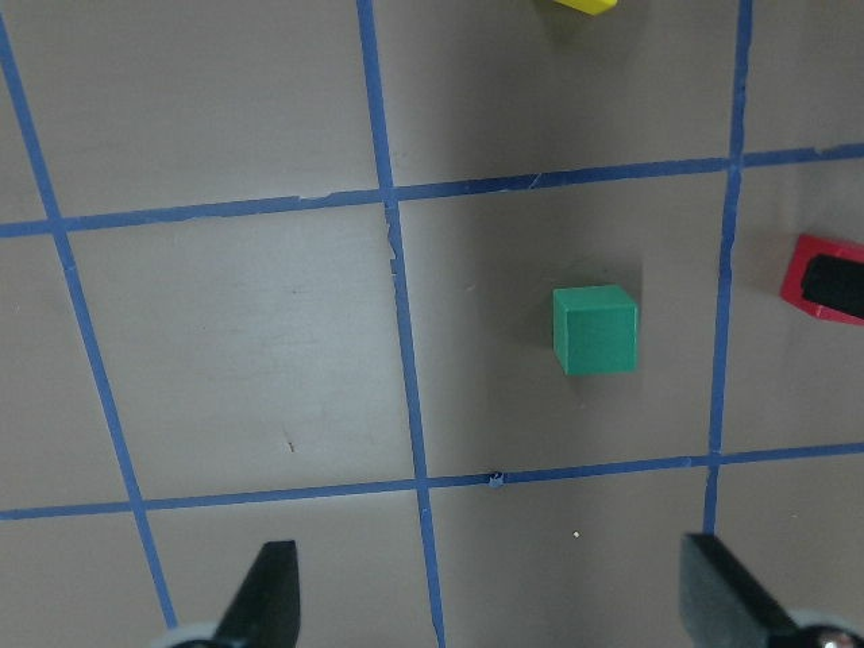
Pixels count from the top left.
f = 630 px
Q: Tell me the horizontal and vertical moves to align the end effector with the red block. Answer in cm.
A: Needs 25.2 cm to the right and 8.2 cm up to point at the red block.
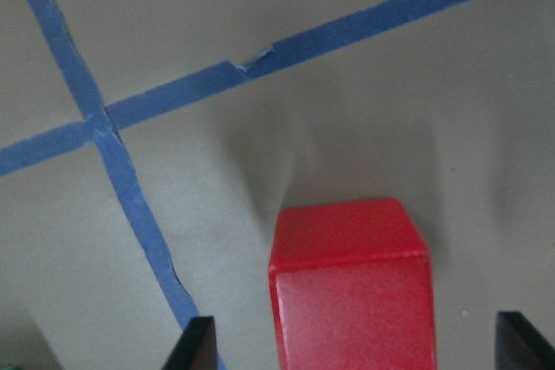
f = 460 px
Q: Tell me the horizontal and vertical moves to align the end effector with the red block. Answer in cm.
A: Needs 0.2 cm to the left and 2.9 cm up to point at the red block.
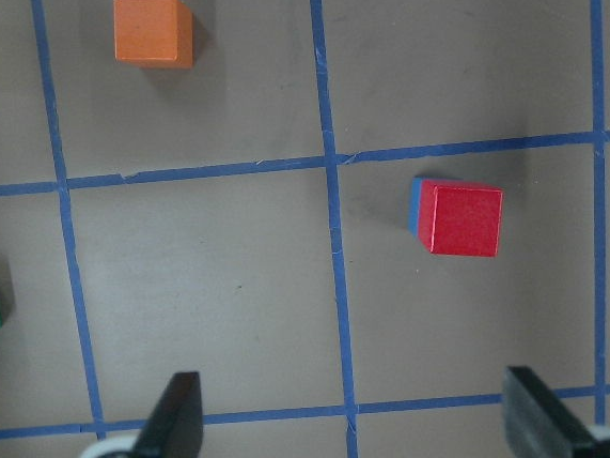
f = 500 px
Q: Tell me the horizontal and vertical moves to align the end effector with the red block. Answer in cm.
A: Needs 9.2 cm to the right and 2.9 cm up to point at the red block.
